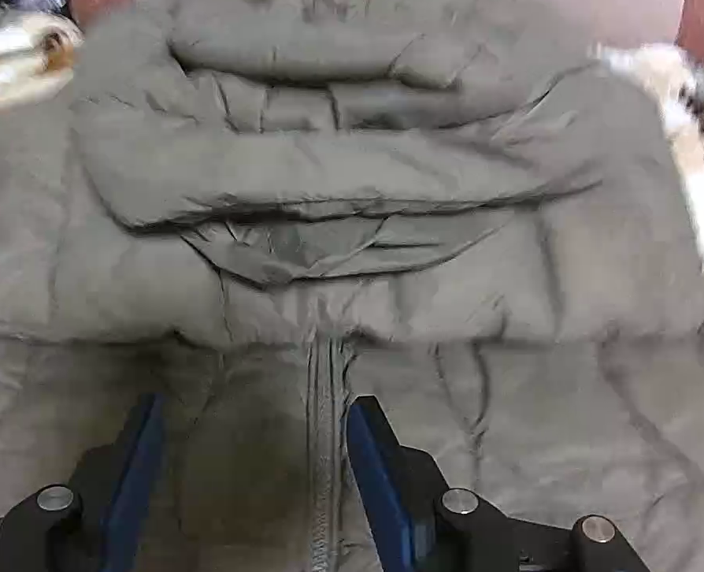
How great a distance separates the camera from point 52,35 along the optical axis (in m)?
0.390

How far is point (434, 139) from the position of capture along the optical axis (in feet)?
0.611

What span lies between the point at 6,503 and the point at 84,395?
65 millimetres

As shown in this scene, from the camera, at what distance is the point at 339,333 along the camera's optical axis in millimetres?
210

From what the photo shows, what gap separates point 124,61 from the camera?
0.649 ft

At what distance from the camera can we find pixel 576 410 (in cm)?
20.5

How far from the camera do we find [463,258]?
0.206 metres

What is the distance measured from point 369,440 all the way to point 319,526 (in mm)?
94

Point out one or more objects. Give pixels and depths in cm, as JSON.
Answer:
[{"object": "closed zipper", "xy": [322, 447], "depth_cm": 19.0}]

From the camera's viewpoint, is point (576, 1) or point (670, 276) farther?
point (576, 1)

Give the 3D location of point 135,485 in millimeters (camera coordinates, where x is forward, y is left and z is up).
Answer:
(81, 40, -39)

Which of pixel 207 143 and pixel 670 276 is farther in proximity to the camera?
pixel 670 276

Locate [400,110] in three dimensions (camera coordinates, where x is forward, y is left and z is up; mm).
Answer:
(192, -22, 72)

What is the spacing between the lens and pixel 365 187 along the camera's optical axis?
0.174 m

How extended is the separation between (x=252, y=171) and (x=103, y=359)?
0.369ft

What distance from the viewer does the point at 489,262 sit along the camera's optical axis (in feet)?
0.681

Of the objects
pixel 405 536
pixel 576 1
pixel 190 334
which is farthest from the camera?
pixel 576 1
